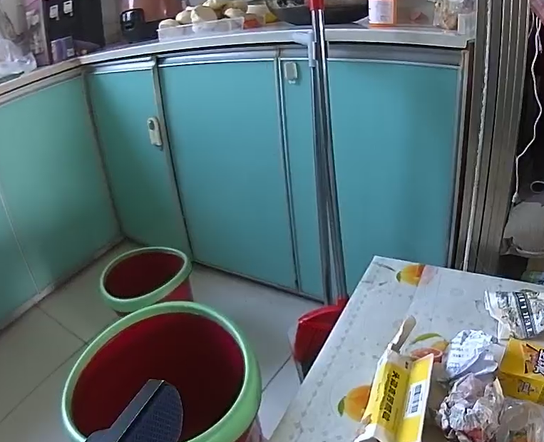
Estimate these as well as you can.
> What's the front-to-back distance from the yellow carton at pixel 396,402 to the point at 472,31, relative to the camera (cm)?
30.4cm
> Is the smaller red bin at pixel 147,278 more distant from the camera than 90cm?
yes
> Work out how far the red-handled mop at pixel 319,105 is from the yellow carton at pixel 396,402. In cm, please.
56.3cm
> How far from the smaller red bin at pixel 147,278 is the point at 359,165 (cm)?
66.5cm
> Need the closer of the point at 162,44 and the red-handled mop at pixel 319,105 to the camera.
the red-handled mop at pixel 319,105
